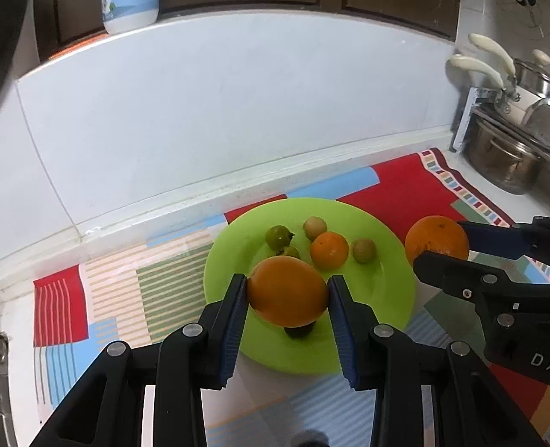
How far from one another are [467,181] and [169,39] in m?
0.534

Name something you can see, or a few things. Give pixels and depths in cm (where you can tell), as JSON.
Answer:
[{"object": "dark fruit", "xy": [299, 331]}, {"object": "rack", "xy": [477, 101], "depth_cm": 38.9}, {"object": "green plate", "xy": [380, 288], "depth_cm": 25.1}]

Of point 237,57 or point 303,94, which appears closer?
point 237,57

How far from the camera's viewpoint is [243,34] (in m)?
0.209

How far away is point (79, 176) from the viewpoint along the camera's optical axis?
0.221 meters

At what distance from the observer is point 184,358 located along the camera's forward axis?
66 millimetres

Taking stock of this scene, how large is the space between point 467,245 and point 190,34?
0.277 m

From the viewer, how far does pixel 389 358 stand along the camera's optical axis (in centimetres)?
6.4

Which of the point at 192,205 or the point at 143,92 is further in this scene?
the point at 192,205

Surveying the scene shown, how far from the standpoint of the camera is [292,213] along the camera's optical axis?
323 millimetres

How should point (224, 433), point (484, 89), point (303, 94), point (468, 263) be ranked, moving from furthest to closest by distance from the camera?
point (484, 89), point (303, 94), point (224, 433), point (468, 263)

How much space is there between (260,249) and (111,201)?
18.3cm

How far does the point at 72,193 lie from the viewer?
0.227 m

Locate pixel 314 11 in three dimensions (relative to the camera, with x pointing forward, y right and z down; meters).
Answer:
(0.260, 0.049, -0.279)

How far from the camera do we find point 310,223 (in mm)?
298

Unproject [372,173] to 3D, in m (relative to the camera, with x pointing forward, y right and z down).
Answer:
(0.388, 0.153, -0.078)

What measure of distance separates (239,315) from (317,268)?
185 millimetres

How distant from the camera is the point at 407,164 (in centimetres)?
41.3
